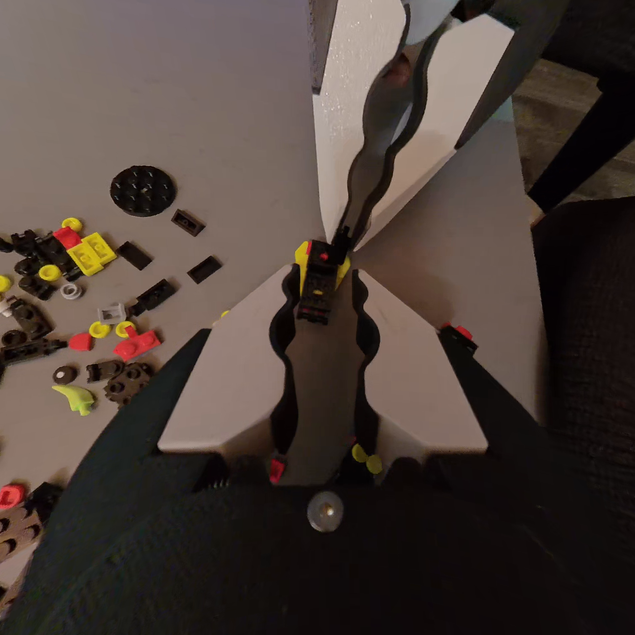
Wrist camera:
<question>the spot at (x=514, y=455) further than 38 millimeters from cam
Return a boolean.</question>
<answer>true</answer>
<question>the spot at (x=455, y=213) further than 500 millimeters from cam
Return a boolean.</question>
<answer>false</answer>
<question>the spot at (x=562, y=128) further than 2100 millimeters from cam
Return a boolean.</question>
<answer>false</answer>
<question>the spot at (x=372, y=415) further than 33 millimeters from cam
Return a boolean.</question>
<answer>true</answer>
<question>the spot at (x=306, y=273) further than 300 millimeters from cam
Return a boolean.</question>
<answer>false</answer>
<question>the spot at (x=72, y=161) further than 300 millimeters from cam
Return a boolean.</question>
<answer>false</answer>
